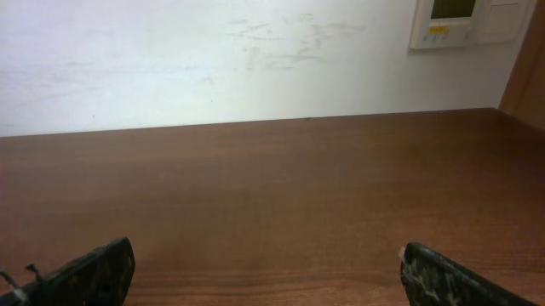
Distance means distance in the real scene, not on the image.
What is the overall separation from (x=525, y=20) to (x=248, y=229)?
26.75 inches

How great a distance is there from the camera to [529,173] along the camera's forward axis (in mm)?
410

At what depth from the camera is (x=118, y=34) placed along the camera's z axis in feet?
1.73

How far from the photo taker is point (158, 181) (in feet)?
1.43

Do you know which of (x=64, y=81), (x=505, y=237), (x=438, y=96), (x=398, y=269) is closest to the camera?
(x=398, y=269)

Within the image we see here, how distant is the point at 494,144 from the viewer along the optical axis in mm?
491

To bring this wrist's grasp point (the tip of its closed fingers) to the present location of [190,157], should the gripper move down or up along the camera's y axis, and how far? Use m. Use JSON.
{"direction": "up", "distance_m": 0.026}

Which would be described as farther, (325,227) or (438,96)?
(438,96)

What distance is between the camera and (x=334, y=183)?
0.41 metres

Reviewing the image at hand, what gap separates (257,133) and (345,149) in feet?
0.59

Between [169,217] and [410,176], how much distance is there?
0.35m

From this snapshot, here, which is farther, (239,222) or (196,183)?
(196,183)

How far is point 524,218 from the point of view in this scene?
0.33 meters

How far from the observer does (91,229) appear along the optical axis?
0.35m

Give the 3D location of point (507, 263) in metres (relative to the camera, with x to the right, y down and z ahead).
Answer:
(0.241, 0.114, 0.279)

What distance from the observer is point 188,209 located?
1.226 ft

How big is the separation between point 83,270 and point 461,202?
41.9cm

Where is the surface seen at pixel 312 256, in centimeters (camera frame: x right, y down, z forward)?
(4.6, 11.2, 29.8)

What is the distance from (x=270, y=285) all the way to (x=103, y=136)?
509 millimetres

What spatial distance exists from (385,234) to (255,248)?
15.2cm

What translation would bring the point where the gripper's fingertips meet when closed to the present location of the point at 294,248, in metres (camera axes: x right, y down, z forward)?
(0.027, 0.072, 0.213)

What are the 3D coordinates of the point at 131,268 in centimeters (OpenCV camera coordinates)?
(-4.7, 3.9, 9.4)

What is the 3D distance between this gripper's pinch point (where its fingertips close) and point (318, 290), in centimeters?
20.0

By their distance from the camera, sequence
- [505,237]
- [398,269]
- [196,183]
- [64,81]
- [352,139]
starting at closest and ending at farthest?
[398,269] < [505,237] < [196,183] < [352,139] < [64,81]

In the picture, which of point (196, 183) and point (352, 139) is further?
point (352, 139)

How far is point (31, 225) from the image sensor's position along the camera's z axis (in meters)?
0.36

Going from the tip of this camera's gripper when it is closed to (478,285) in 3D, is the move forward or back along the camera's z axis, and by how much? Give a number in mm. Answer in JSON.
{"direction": "back", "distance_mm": 31}
